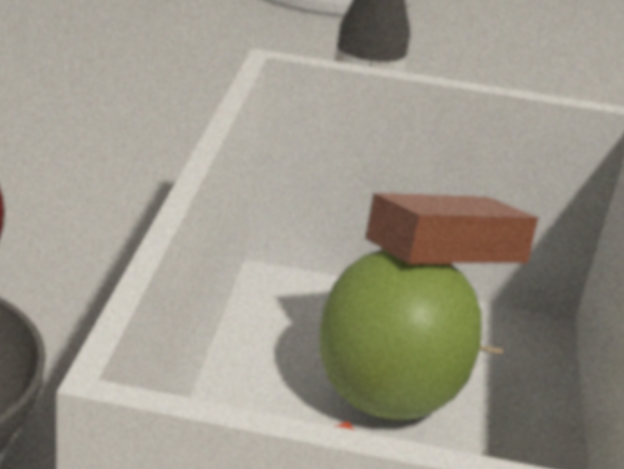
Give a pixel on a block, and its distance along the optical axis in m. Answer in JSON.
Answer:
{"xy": [451, 229], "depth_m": 0.484}

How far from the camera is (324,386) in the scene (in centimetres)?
53.3

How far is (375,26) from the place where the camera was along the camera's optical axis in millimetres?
693

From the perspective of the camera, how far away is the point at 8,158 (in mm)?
706

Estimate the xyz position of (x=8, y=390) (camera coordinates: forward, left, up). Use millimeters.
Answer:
(479, 132, -67)

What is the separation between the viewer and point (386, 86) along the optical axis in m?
0.569

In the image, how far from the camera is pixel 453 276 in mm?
492

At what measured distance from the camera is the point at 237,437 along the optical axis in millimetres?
315

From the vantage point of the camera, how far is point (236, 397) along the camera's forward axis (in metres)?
0.516

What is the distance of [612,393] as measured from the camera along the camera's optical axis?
0.490 meters
